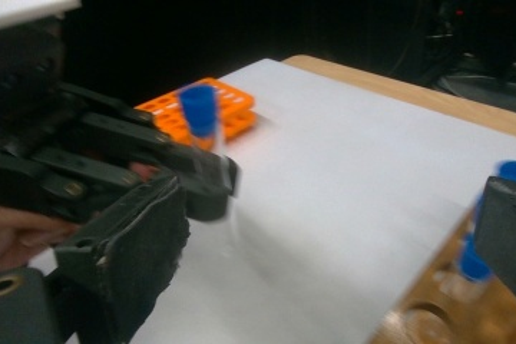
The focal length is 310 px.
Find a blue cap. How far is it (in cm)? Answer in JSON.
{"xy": [198, 96], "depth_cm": 12.8}
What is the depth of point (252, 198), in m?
0.346
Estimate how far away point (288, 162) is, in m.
0.390
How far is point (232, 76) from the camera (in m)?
0.618
